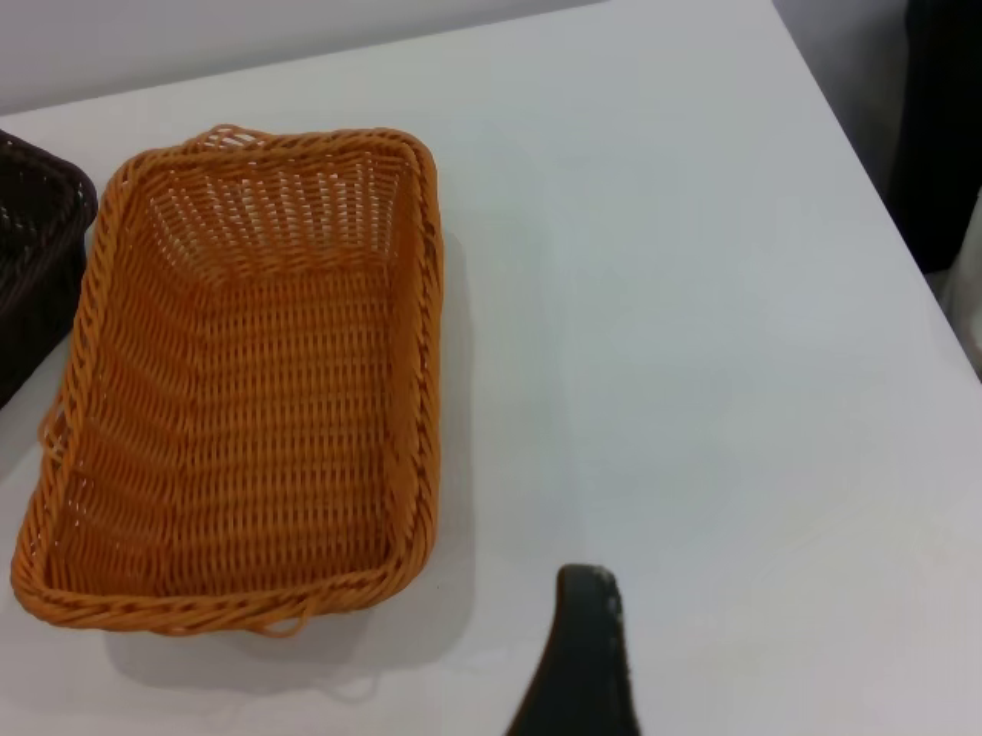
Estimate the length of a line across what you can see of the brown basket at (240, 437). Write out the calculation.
Real size: about 19.5 cm
Opposite edges: (65, 376), (438, 387)
Size in pixels = sqrt((438 - 65)^2 + (387 - 376)^2) = 373 px
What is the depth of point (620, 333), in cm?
56.5
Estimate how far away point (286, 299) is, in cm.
60.1
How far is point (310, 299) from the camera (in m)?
0.599
